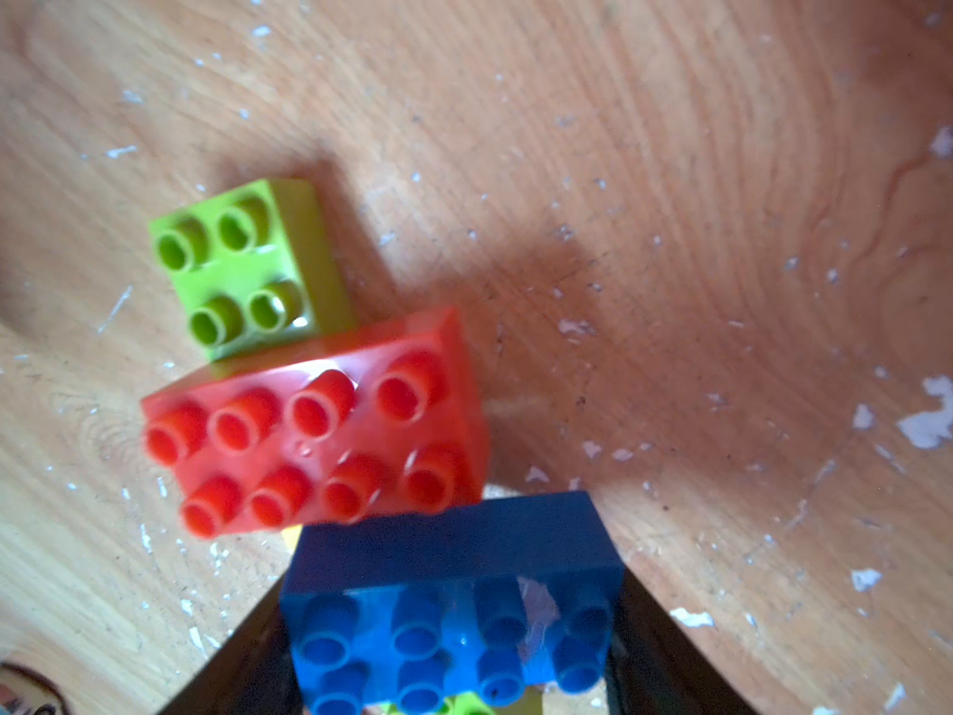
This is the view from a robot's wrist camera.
To line the gripper up with the lime brick @ (242, 251), it needs to move 46 mm left.
In the tool frame, the up-or-down offset from the tool line to the lime brick @ (242, 251) is 67 mm up.
Only counting the approach direction, the lime brick @ (242, 251) is forward of the fingertip plane by 20 mm.
